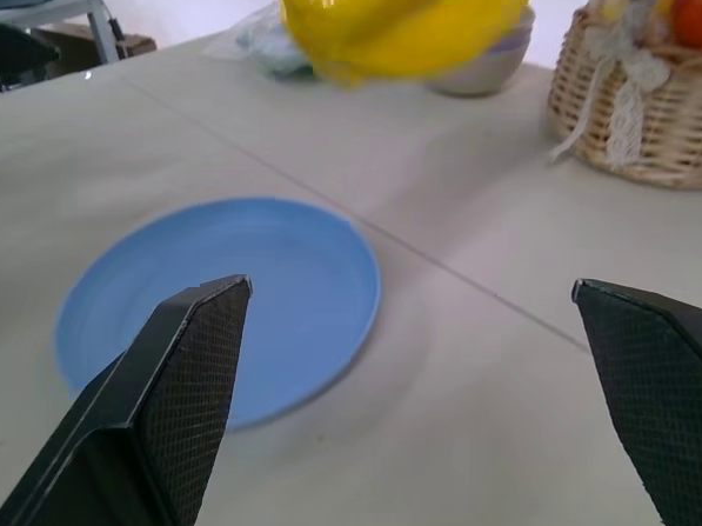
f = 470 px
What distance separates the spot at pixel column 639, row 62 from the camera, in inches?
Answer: 12.8in.
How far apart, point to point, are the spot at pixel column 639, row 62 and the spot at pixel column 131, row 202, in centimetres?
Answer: 41.3cm.
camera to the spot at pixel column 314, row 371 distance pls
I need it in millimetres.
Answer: 249mm.
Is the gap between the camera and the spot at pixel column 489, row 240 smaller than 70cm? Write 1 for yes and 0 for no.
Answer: 1
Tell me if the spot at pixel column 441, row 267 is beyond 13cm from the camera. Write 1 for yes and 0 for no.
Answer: 1
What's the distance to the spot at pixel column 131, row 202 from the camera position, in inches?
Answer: 16.0in.
